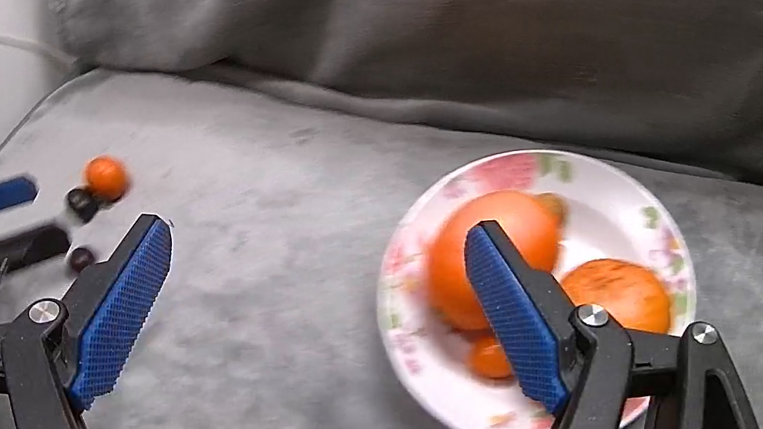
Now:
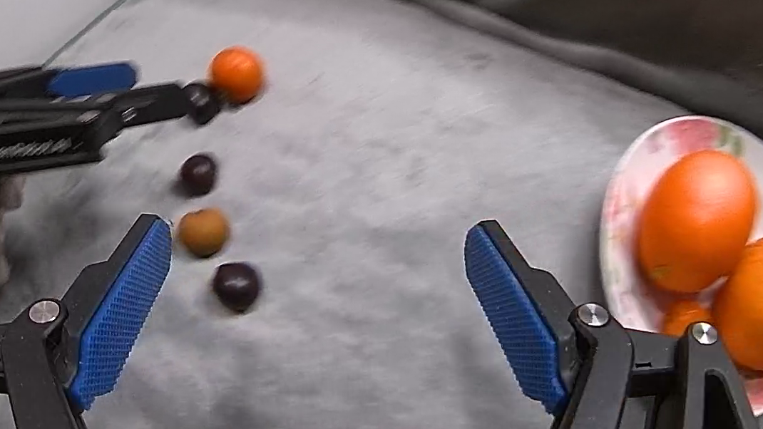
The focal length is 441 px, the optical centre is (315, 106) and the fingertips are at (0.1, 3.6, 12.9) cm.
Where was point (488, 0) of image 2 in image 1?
[315, 76]
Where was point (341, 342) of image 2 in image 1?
[182, 383]
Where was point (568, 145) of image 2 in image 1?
[378, 201]
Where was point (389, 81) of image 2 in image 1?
[224, 167]
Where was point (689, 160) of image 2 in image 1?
[477, 203]
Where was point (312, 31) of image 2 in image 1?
[168, 130]
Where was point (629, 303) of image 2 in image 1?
[418, 342]
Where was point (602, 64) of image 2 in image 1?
[424, 116]
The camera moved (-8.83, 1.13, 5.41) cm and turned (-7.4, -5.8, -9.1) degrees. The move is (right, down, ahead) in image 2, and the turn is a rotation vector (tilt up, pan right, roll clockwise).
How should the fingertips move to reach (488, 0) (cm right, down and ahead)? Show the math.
Same point in image 1: (315, 76)
Lens distortion: too large to triangulate
Depth ≈ 31.6 cm
Right of the camera ≈ 13.4 cm
Down from the camera ≈ -8.2 cm
From the fingertips = (right, down, depth) − fingertips = (13.4, -8.2, 31.6) − (0.1, 3.6, 12.9) = (13.3, -11.8, 18.7) cm
Between the fingers? no
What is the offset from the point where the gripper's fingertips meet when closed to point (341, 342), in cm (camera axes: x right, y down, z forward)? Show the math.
Same point in image 1: (182, 383)
Lens distortion: too large to triangulate
Depth ≈ 18.0 cm
Right of the camera ≈ 1.2 cm
Down from the camera ≈ 10.8 cm
From the fingertips = (right, down, depth) − fingertips = (1.2, 10.8, 18.0) − (0.1, 3.6, 12.9) = (1.1, 7.2, 5.1) cm
Between the fingers? no
